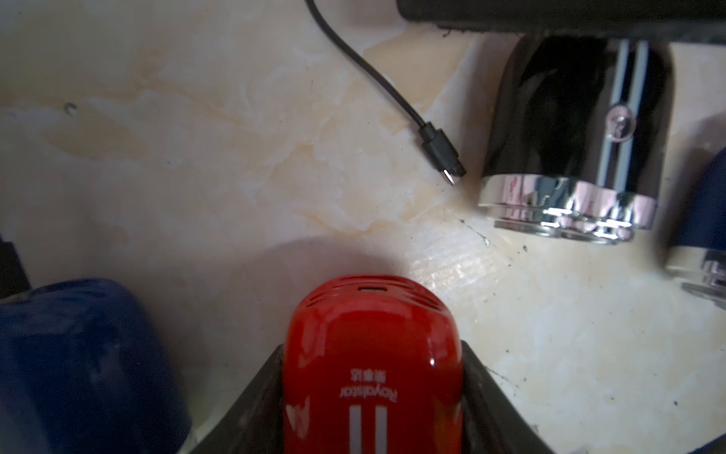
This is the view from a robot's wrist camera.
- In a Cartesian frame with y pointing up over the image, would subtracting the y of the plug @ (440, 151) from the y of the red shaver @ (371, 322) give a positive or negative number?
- negative
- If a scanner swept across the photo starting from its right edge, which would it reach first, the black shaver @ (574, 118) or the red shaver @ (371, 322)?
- the black shaver
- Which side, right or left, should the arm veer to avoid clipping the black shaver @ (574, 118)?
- left
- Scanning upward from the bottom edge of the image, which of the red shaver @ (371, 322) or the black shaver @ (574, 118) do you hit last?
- the black shaver
